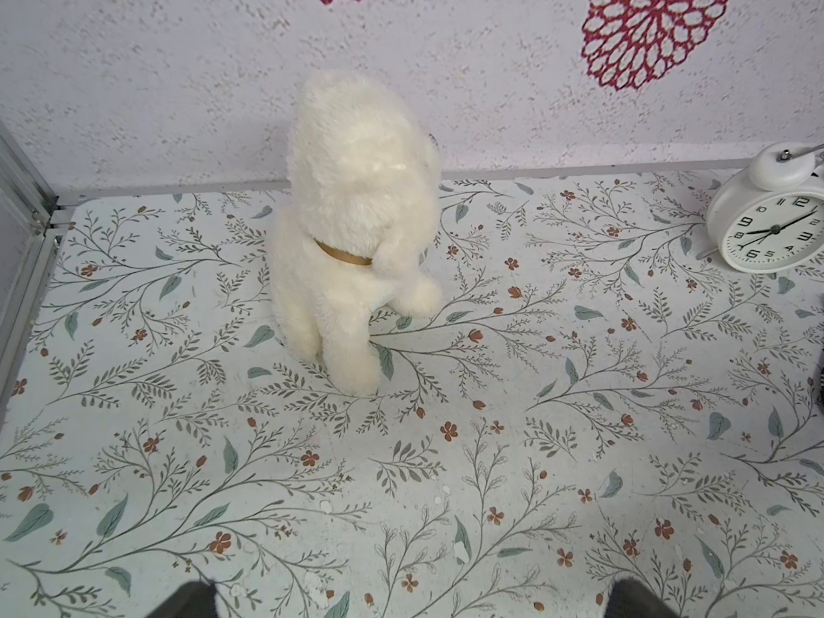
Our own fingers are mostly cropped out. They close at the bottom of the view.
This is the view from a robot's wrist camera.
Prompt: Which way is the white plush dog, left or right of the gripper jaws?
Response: left

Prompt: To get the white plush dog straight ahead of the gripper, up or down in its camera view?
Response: up

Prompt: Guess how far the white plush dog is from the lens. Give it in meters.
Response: 0.288

